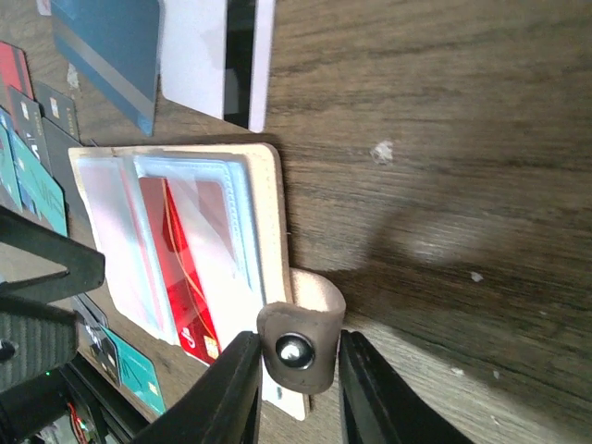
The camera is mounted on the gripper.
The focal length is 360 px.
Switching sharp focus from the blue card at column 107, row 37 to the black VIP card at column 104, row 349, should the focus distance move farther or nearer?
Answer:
farther
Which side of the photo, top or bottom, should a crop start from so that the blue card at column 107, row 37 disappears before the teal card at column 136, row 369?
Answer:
top
